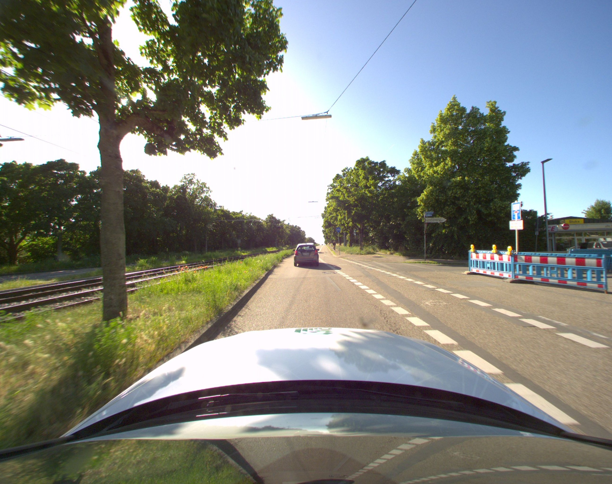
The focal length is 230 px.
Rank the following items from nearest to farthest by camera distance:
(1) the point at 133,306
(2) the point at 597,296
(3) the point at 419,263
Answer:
(1) the point at 133,306 → (2) the point at 597,296 → (3) the point at 419,263

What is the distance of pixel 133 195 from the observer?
106ft

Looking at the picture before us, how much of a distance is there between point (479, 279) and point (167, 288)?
1097 cm

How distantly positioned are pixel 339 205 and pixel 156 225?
2480 centimetres

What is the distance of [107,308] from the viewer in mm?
4554

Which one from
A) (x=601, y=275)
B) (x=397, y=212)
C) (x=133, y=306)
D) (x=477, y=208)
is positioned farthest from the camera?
(x=397, y=212)

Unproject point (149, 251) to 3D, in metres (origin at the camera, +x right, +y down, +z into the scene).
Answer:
(-25.66, 1.65, 36.44)

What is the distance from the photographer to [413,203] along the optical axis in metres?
25.9

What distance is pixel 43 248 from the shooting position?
31.5m

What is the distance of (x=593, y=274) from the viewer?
960 cm

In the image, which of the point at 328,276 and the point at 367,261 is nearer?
the point at 328,276

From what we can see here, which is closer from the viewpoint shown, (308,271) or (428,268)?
(308,271)

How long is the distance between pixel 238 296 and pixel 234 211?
193 feet

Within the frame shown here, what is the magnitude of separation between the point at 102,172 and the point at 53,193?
28012 millimetres

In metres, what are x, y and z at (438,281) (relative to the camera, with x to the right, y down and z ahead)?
(4.67, 1.47, 8.35)

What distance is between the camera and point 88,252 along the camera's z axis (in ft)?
90.9

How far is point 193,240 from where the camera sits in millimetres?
46913

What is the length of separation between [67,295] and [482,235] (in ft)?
74.3

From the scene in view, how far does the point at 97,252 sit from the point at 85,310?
105 feet

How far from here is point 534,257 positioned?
7.83m

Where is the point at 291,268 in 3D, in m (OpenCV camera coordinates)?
(-1.13, 1.62, 13.65)

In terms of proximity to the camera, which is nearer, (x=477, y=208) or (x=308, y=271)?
(x=308, y=271)

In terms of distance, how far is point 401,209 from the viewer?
2728cm
